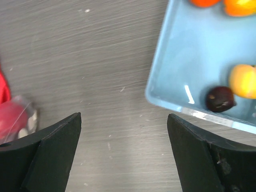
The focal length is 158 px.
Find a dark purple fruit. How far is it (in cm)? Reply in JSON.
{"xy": [220, 99], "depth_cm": 27.8}
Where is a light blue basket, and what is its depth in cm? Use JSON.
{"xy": [176, 68], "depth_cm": 33.3}
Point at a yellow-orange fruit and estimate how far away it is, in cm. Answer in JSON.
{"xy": [244, 80], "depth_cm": 26.5}
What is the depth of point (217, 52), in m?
0.316
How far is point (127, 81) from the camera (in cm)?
35.8
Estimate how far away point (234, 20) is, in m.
0.308
